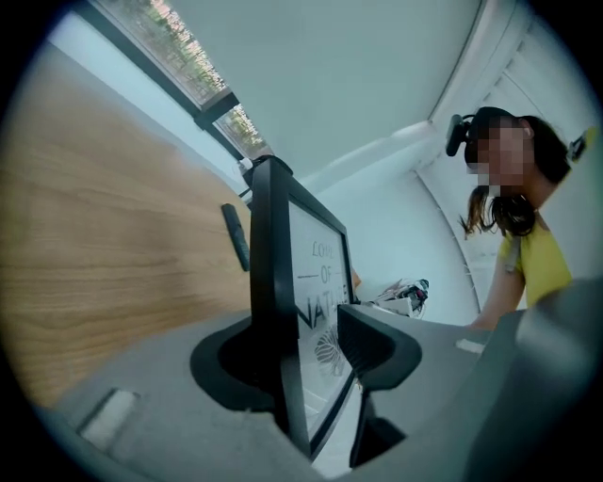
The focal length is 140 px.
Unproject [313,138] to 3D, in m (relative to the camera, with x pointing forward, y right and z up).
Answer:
(0.875, 0.076, 0.705)

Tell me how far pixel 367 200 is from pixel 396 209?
1.615 feet

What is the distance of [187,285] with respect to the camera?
14.6cm

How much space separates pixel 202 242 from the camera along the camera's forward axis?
0.21m

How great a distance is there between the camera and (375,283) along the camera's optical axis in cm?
205.2

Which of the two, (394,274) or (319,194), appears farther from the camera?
(394,274)

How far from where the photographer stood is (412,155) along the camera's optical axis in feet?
4.64

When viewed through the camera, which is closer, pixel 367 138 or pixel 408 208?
pixel 367 138

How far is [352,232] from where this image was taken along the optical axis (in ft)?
7.04

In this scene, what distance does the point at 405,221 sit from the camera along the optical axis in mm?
1998

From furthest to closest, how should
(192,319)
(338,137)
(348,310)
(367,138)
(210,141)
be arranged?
(367,138) > (338,137) > (210,141) > (192,319) > (348,310)

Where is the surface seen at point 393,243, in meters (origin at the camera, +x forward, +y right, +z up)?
(2.025, 1.433, -0.065)

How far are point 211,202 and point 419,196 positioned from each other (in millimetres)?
2830

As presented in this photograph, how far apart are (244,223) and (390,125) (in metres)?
1.57

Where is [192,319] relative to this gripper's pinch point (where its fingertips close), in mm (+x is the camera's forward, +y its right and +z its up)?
(19, -136, -41)

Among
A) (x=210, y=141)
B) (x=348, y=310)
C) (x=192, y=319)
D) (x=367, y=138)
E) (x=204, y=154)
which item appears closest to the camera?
(x=348, y=310)

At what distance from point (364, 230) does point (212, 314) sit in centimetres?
225.1

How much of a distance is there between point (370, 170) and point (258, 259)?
1.63 metres

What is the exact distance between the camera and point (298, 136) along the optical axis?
0.81 m

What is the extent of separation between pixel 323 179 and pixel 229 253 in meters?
1.23

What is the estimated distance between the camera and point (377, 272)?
2.05m

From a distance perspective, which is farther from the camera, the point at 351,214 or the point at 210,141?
the point at 351,214

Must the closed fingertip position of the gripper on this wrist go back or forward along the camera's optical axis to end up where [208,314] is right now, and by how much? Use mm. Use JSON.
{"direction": "forward", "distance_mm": 43}

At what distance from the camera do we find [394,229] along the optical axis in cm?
203.0

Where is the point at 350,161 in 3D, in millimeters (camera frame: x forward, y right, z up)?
(1241, 460, 755)

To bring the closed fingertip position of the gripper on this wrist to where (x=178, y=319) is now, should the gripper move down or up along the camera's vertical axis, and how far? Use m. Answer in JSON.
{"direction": "down", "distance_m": 0.034}

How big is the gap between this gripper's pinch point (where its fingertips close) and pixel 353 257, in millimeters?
2184
